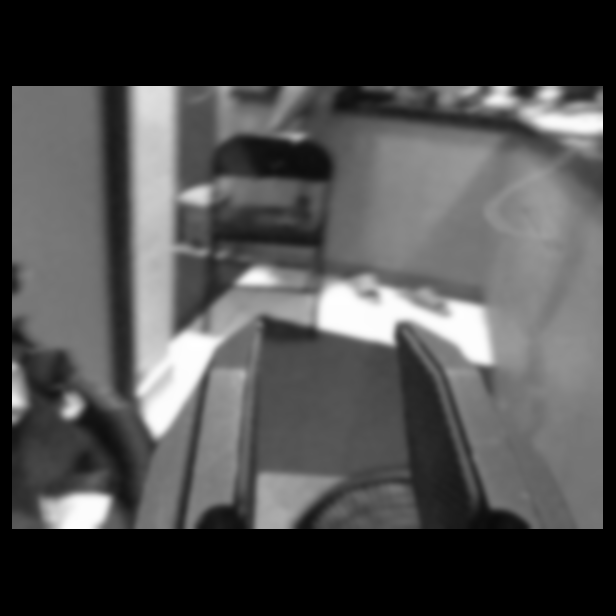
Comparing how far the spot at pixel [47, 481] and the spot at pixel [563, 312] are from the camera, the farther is the spot at pixel [563, 312].
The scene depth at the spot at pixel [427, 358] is 3.6 inches.
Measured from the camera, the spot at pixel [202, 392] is 3.3 inches away.
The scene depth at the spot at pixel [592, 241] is 40.5 inches.
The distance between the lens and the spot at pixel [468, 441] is 3.1 inches.
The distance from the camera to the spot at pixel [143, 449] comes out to 13.1 inches.
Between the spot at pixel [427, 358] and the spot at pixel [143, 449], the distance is 11.1 inches.
